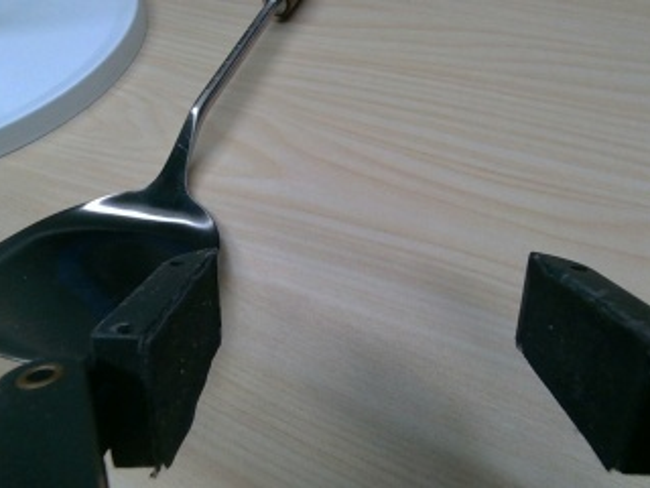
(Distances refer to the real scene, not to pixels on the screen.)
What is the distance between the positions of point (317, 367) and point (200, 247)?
2.50 inches

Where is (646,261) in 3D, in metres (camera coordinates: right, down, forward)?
(0.110, 0.006, 0.150)

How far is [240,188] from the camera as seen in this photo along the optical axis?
0.181m

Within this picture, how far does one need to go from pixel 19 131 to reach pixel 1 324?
102 mm

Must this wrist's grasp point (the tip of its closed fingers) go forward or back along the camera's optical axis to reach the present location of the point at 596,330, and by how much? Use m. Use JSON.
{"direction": "back", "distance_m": 0.038}

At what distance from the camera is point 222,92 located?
0.710 feet

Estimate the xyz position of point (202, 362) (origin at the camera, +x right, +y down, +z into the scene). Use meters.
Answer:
(-0.024, 0.023, 0.086)

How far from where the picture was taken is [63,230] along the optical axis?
168 mm

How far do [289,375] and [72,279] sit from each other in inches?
3.32

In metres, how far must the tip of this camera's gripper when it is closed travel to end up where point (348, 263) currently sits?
0.045

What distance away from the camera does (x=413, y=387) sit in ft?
0.433

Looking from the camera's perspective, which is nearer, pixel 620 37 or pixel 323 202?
pixel 323 202

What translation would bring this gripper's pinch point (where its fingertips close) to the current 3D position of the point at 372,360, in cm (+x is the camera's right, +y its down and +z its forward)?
(0.6, 3.0, 2.5)

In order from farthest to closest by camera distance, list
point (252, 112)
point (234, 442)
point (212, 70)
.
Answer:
point (212, 70) > point (252, 112) > point (234, 442)

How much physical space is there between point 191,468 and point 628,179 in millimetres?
184

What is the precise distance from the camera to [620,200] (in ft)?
0.542

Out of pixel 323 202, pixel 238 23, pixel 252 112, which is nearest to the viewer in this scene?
pixel 323 202

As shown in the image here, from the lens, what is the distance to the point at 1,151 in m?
0.200

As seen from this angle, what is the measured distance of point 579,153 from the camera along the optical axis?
17.9 cm

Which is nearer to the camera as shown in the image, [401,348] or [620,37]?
[401,348]

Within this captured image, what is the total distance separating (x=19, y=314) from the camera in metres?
0.144

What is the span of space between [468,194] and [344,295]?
6.5 centimetres

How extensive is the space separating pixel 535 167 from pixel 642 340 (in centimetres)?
12.6

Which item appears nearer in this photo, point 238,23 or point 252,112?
point 252,112

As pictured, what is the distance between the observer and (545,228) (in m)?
0.160

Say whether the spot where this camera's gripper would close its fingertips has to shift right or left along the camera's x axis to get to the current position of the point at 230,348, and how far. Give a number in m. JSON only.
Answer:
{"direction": "left", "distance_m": 0.040}

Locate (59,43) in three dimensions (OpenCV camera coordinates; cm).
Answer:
(-14.2, -10.7, 23.5)
